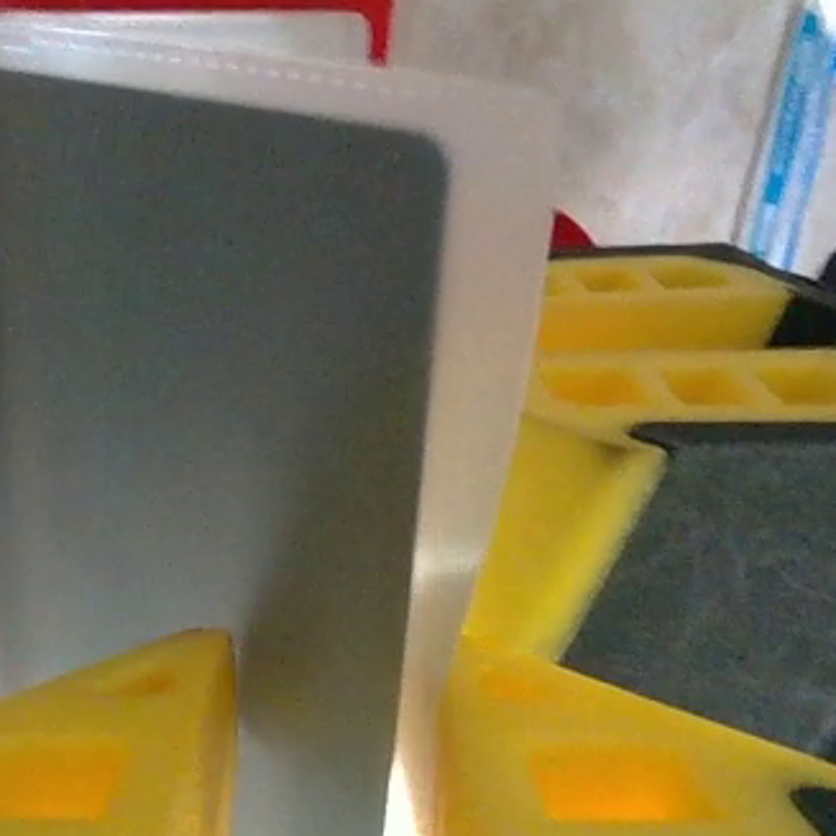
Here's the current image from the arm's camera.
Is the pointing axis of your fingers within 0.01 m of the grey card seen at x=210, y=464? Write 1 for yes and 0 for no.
0
